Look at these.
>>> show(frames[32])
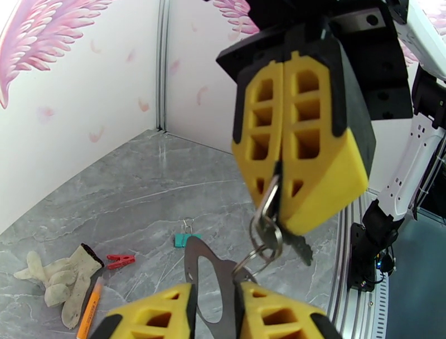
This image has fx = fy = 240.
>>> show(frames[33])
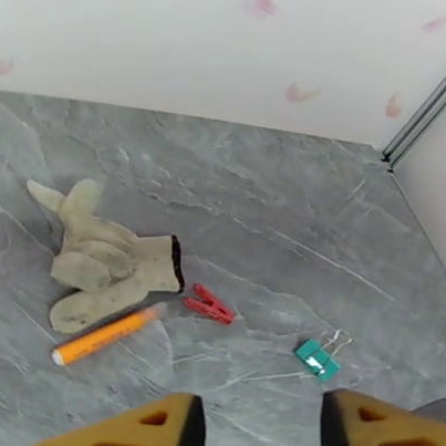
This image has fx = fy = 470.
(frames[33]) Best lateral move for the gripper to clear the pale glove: right.
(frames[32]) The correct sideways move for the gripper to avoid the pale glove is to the right.
